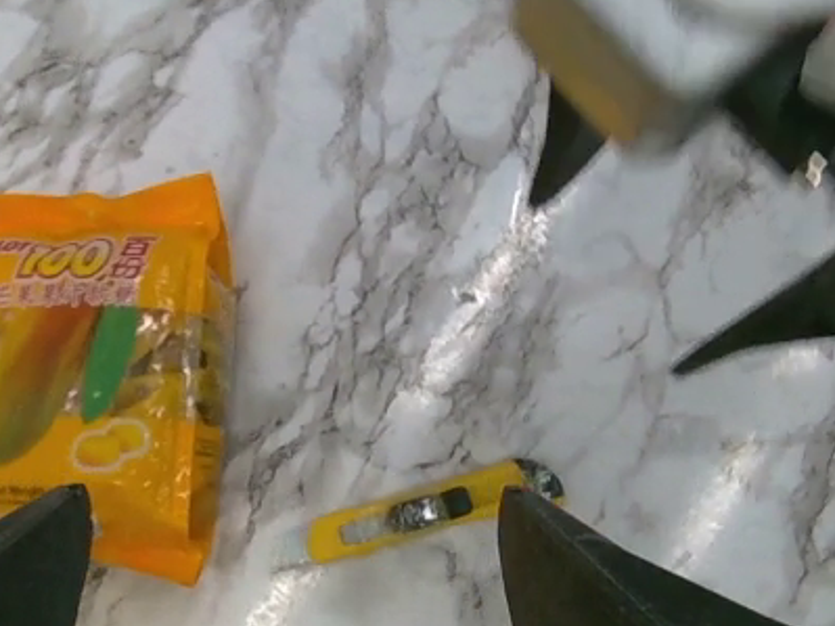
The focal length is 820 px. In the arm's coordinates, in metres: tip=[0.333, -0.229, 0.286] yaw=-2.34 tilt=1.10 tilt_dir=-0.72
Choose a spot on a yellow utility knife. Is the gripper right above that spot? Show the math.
Yellow utility knife: pixel (350, 532)
Where the gripper would land: (368, 559)
Error right in the image ≈ -0.008 m
Error up in the image ≈ 0.013 m
Image right, in the arm's axes = (cos(yaw), sin(yaw)) = (cos(-2.34), sin(-2.34)) = (-0.696, -0.718)
Image up, in the arm's axes = (-sin(yaw), cos(yaw)) = (0.718, -0.696)
Move = error right * image right + error up * image up = -0.008 * (-0.696, -0.718) + 0.013 * (0.718, -0.696) = (0.015, -0.003) m
Target = tip + move = (0.333, -0.229) + (0.015, -0.003) = (0.348, -0.232) m
Distance to move = sqrt(0.015^2 + (-0.003)^2) = 0.015 m
Lined up (within 0.02 m)? 0.015 < 0.02, so yes
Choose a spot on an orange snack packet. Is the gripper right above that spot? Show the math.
Orange snack packet: pixel (95, 306)
Where the gripper would land: (368, 559)
Error right in the image ≈ -0.117 m
Error up in the image ≈ 0.111 m
Image right, in the arm's axes = (cos(yaw), sin(yaw)) = (cos(-2.34), sin(-2.34)) = (-0.696, -0.718)
Image up, in the arm's axes = (-sin(yaw), cos(yaw)) = (0.718, -0.696)
Move = error right * image right + error up * image up = -0.117 * (-0.696, -0.718) + 0.111 * (0.718, -0.696) = (0.161, 0.007) m
Target = tip + move = (0.333, -0.229) + (0.161, 0.007) = (0.494, -0.222) m
Distance to move = sqrt(0.161^2 + 0.007^2) = 0.161 m
Lined up (within 0.02 m)? 0.161 >= 0.02, so no
